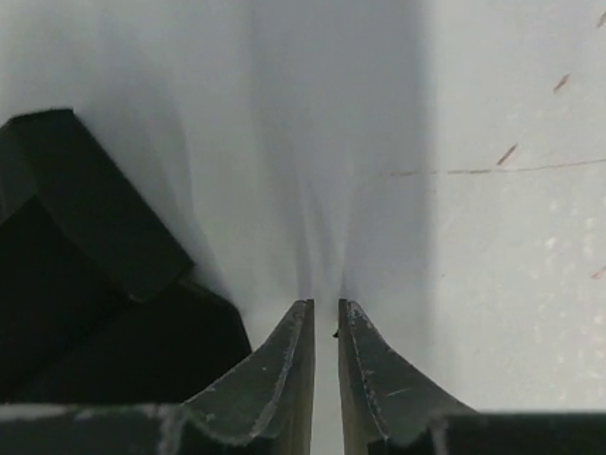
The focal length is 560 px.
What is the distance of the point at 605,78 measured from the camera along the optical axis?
125 mm

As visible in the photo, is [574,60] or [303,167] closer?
[574,60]

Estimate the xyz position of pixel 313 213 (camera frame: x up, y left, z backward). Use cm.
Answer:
(0.4, -0.3, -15.0)

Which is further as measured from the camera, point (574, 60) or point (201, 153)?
point (201, 153)

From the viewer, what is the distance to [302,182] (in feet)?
0.485

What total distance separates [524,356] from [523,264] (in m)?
0.027

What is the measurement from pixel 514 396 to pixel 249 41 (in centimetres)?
11.9

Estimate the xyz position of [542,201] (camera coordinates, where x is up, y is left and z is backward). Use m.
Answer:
(0.006, -0.060, -0.135)

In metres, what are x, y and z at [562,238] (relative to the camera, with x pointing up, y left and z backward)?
(-0.003, -0.066, -0.137)

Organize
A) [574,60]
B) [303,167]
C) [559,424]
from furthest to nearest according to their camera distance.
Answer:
[303,167], [574,60], [559,424]

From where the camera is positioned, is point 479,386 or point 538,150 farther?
point 479,386

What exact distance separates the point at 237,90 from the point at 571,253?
0.095 meters

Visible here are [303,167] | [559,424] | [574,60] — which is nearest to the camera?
[559,424]

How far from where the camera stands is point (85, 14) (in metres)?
0.148

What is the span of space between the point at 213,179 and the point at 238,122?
1.7cm

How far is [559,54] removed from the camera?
12.6 cm

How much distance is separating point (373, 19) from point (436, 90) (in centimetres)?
2.3

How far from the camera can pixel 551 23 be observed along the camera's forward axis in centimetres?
12.4

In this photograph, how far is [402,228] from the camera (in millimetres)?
145

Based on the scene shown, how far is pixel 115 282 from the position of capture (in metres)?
0.138

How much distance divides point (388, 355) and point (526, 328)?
0.064 meters

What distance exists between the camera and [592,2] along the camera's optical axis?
121 mm

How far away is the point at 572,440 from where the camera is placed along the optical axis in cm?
3.2
